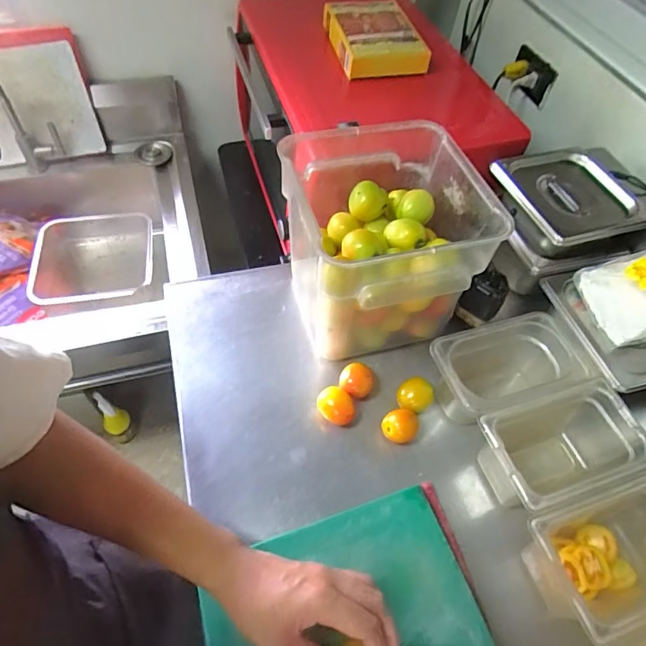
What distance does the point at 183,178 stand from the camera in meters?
1.092

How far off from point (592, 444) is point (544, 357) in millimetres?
119

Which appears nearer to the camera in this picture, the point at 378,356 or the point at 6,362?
the point at 6,362

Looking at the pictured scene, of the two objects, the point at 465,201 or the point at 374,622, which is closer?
the point at 374,622

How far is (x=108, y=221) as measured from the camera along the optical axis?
99.1cm

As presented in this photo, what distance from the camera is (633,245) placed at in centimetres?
64.7

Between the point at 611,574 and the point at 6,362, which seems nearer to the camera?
the point at 6,362

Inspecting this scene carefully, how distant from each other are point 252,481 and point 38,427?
259 mm

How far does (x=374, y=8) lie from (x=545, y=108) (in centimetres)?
37.6

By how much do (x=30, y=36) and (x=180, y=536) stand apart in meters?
0.974

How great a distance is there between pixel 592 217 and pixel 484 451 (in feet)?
1.170

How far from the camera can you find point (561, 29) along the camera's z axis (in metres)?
0.892

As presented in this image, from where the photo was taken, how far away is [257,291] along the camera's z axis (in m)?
0.709

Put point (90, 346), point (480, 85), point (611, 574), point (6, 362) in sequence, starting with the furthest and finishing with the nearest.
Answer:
point (480, 85) → point (90, 346) → point (611, 574) → point (6, 362)

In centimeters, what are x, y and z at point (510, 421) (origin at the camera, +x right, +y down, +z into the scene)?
(21.0, 11.0, 53.7)

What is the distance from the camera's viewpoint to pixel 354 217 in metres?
0.628

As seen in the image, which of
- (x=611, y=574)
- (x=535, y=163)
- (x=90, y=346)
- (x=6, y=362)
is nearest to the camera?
(x=6, y=362)

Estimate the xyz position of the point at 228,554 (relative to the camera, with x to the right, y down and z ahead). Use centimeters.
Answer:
(-8.6, 21.1, 43.7)

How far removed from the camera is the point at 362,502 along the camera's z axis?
546 millimetres

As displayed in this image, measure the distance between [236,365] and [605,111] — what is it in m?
0.775

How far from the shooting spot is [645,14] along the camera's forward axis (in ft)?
2.729

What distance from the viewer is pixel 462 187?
1.849ft

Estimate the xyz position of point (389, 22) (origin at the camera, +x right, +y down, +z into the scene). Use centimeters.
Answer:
(11.4, -52.2, 79.7)
